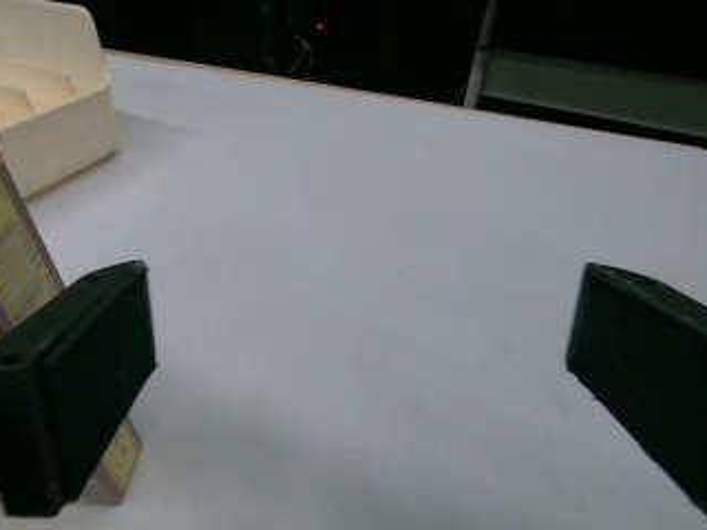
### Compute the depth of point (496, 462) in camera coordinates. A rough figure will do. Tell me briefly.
Judging by eye, point (496, 462) is 18cm from the camera.

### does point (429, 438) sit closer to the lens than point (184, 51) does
yes

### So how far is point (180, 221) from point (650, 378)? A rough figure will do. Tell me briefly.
Between point (180, 221) and point (650, 378), the distance is 25cm.

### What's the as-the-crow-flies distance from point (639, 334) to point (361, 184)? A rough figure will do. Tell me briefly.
Going straight from point (639, 334) to point (361, 184) covers 25cm.

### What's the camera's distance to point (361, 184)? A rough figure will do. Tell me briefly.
Measured from the camera, point (361, 184) is 32cm away.

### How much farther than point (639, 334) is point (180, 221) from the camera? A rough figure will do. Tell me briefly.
The front-to-back separation from point (639, 334) back to point (180, 221) is 20cm.

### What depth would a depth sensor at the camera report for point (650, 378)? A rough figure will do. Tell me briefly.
The depth of point (650, 378) is 8cm.

